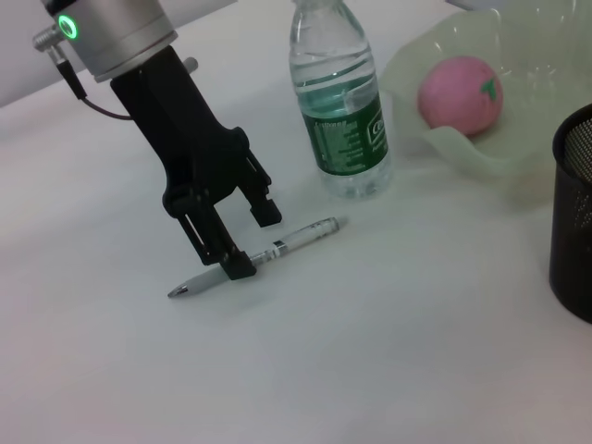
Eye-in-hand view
Verify: the pink peach at (459, 90) has smaller depth from the camera than the spot at (26, 118). Reply YES or NO.
=> YES
Which sits further from the lens, the pen at (296, 237) or the spot at (361, 321)?
=> pen at (296, 237)
Which one is more in the foreground, the spot at (468, 129) or the spot at (71, 404)?
=> spot at (71, 404)
Distance between the pink peach at (459, 90) and the spot at (132, 154) please
Give it in metres. A rough figure will do. Just the number.
=> 0.34
Is the spot at (132, 154) farther from the camera than the spot at (434, 369), or is it the other way around?
=> spot at (132, 154)
Estimate how far from the lens the spot at (156, 395) is. Give it in metres. A rough figure will do. Just the number.
=> 0.37
